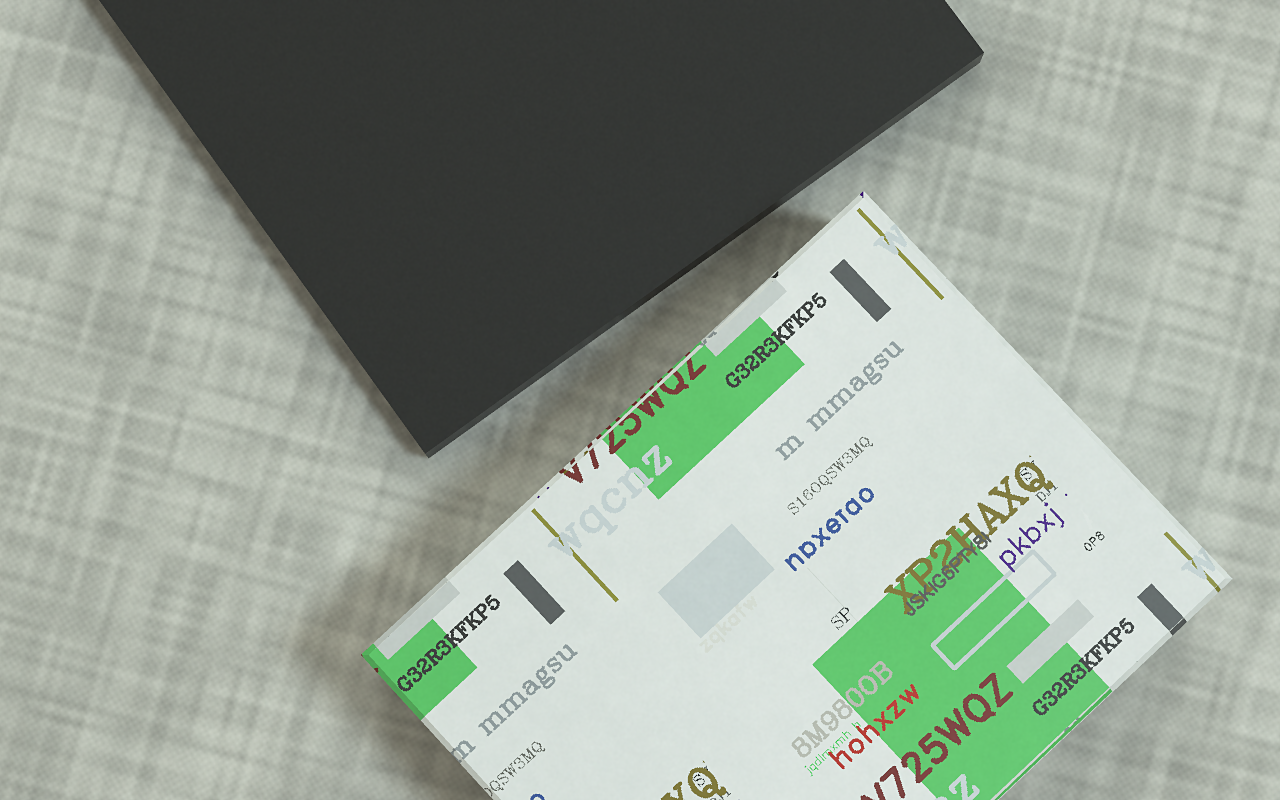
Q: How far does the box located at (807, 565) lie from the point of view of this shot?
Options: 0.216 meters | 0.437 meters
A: 0.437 meters
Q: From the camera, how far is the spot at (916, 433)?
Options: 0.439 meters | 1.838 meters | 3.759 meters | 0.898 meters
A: 0.439 meters
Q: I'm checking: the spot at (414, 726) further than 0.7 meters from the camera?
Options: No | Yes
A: No
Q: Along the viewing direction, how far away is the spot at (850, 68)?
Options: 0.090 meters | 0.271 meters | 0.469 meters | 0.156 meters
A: 0.469 meters
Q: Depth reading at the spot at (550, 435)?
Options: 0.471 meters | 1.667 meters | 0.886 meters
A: 0.471 meters
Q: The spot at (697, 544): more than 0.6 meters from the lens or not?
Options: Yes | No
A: No
